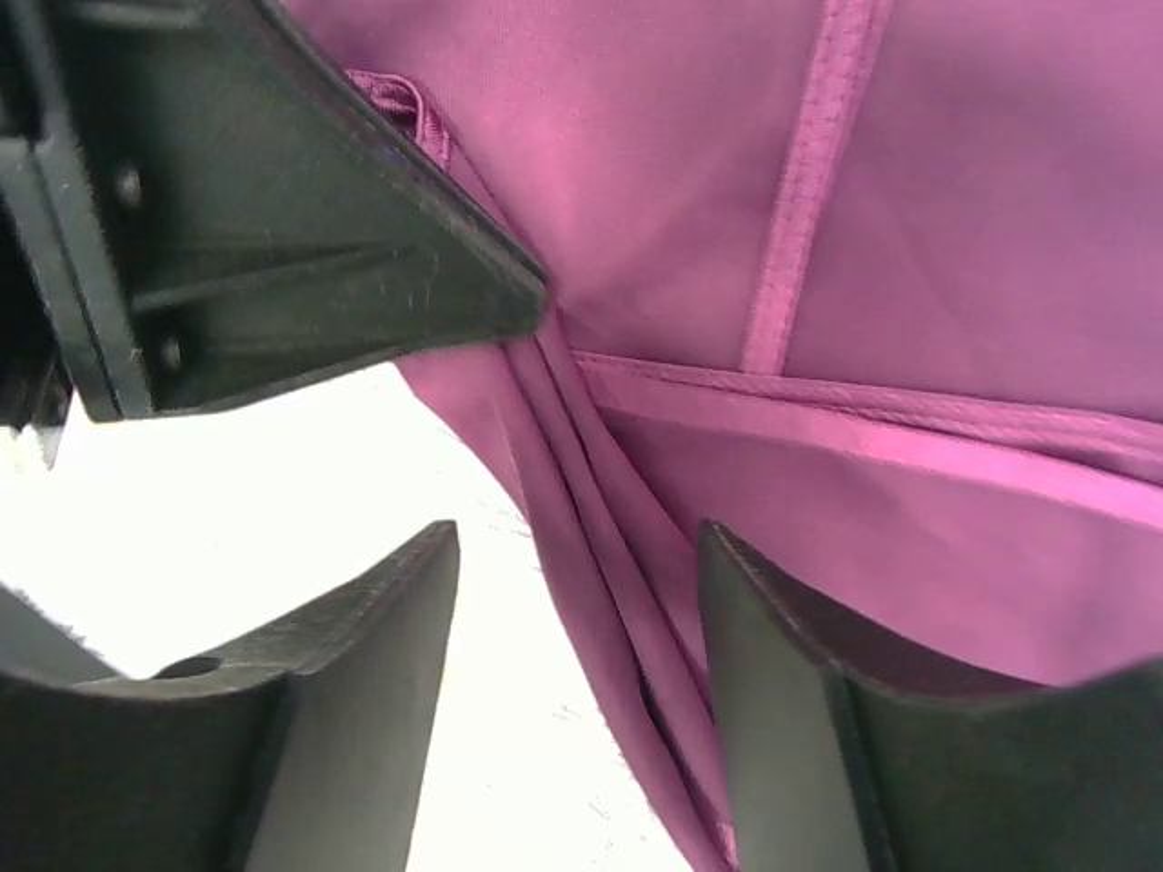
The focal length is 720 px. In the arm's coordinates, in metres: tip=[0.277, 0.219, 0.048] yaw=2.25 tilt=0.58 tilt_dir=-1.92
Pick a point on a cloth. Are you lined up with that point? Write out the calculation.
Cloth: pixel (842, 235)
Where the gripper would land: (601, 499)
Error right in the picture ≈ 0.045 m
Error up in the picture ≈ 0.059 m
Picture right, in the arm's axes = (cos(yaw), sin(yaw)) = (cos(2.25), sin(2.25)) = (-0.628, 0.778)
Picture up, in the arm's axes = (-sin(yaw), cos(yaw)) = (-0.778, -0.628)
Move = error right * picture right + error up * picture up = 0.045 * (-0.628, 0.778) + 0.059 * (-0.778, -0.628) = (-0.074, -0.002) m
Goal = tip + move = (0.277, 0.219) + (-0.074, -0.002) = (0.203, 0.217) m
Length of the move = sqrt((-0.074)^2 + (-0.002)^2) = 0.074 m
Lined up (within 0.02 m)? 0.074 >= 0.02, so no
